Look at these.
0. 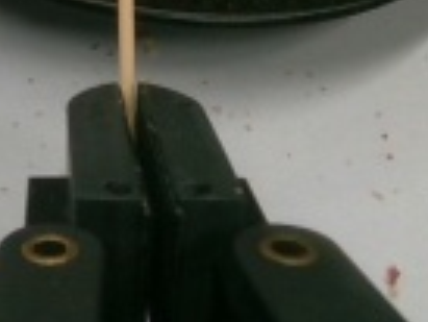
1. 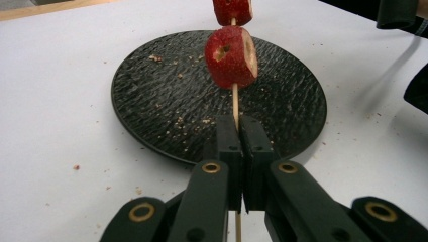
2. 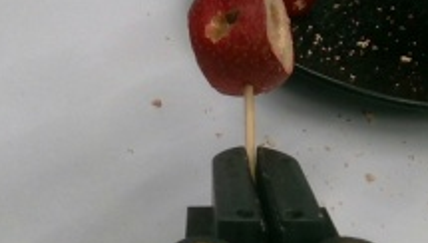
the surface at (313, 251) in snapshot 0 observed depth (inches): 2.9
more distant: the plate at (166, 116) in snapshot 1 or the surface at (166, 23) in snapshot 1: surface at (166, 23) in snapshot 1
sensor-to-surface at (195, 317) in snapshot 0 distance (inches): 3.1
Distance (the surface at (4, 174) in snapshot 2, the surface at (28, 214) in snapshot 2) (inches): 0.8
